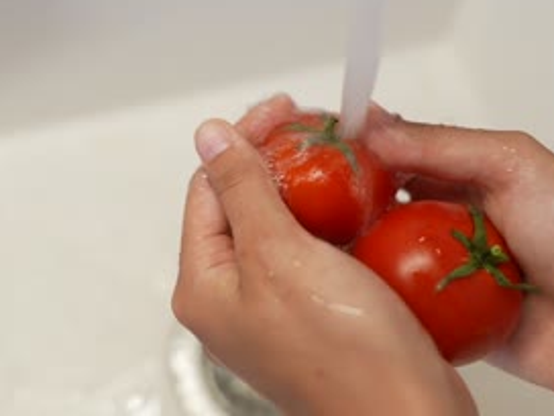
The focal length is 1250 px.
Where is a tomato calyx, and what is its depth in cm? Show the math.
Pixel: (481, 257)
Endpoints: (457, 229), (518, 290)
Size in pixels = √((518 − 457)² + (290 − 229)²) = 86 px
True size ≈ 3.2 cm
Distance from the camera = focal length × true size ÷ size in pixels = 1250 × 3.2 ÷ 86 = 46.5 cm
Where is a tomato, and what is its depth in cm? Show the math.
Pixel: (449, 274)
Endpoints: (388, 213), (508, 335)
Size in pixels = √((508 − 388)² + (335 − 213)²) = 171 px
True size ≈ 6.3 cm
Distance from the camera = focal length × true size ÷ size in pixels = 1250 × 6.3 ÷ 171 = 46.1 cm
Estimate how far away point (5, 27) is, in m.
0.674
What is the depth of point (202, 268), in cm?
47.6
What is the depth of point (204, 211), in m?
0.496
